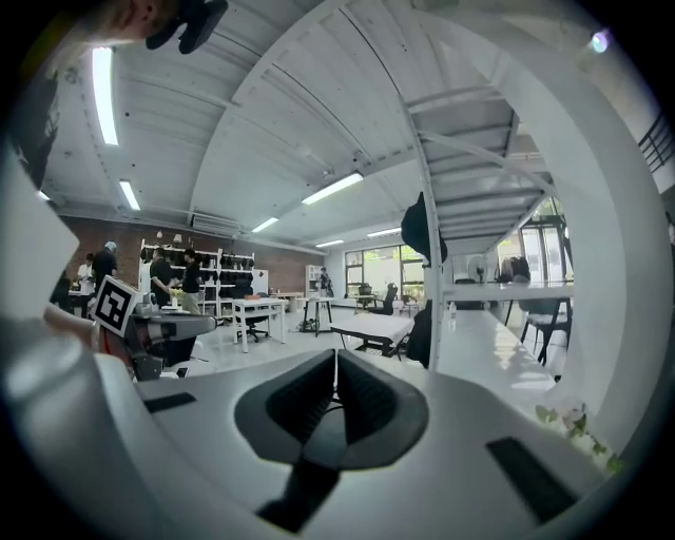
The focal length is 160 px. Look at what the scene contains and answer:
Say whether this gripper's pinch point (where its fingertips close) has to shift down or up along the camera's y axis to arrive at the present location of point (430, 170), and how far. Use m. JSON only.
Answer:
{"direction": "up", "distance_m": 0.790}

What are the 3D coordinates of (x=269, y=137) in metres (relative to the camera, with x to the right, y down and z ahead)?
(-0.929, -1.737, 1.586)

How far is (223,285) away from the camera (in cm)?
358.4

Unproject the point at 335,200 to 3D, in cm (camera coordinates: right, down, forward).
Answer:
(-11.9, -155.1, 329.3)

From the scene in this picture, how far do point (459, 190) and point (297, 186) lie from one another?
2.838m

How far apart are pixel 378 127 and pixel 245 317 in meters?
3.284

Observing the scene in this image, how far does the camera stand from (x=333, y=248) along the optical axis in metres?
5.134

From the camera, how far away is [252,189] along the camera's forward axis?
2.650 m

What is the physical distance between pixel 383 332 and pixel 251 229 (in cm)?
471.0

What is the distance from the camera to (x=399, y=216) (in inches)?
147.53

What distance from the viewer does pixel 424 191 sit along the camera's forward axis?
19.54 inches

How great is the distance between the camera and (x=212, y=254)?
3.415 m

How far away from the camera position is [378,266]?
475.9cm

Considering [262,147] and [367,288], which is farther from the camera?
[367,288]

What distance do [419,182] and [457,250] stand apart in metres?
1.699

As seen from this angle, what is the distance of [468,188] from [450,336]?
1.048 m

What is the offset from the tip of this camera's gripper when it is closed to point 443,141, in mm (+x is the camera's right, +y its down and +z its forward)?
(406, -562, 346)

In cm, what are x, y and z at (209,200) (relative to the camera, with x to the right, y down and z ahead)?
(-293.4, -157.8, 275.6)

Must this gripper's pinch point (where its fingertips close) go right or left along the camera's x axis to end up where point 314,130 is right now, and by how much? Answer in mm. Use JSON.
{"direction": "left", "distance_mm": 320}

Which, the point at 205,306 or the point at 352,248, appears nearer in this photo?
the point at 205,306

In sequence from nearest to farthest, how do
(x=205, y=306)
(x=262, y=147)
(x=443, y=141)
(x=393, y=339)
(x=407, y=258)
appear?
(x=443, y=141), (x=393, y=339), (x=262, y=147), (x=205, y=306), (x=407, y=258)

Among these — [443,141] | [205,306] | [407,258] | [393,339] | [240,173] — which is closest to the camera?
[443,141]

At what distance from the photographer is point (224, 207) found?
10.271 ft

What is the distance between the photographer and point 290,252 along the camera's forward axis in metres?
5.364

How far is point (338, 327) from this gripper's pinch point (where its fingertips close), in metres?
1.409

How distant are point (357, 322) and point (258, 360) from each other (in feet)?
5.071

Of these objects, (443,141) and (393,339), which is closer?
(443,141)
